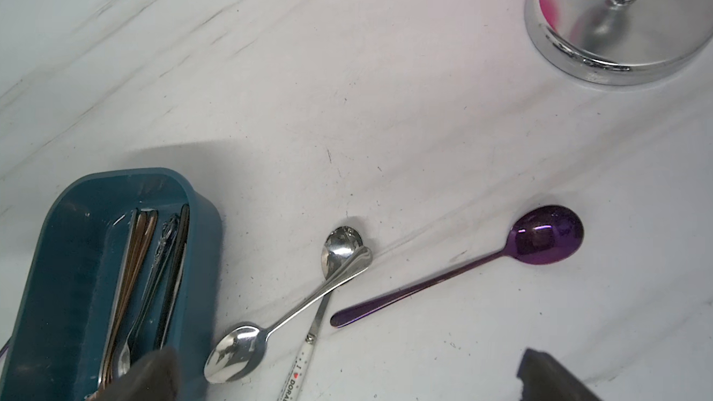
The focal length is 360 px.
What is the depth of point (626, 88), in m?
0.308
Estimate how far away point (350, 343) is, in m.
0.299
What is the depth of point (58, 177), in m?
0.440
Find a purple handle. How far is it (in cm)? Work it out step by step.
Pixel: (356, 312)
Edge pixels: (329, 323), (505, 252)
Span in pixels = sqrt((505 - 329)^2 + (323 - 252)^2) = 190 px
Physical span ≈ 15.5 cm
Distance = focal length * physical span / span in pixels = 360 * 15.5 / 190 = 29.4 cm
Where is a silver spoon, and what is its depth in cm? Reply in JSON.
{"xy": [238, 355], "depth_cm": 29.8}
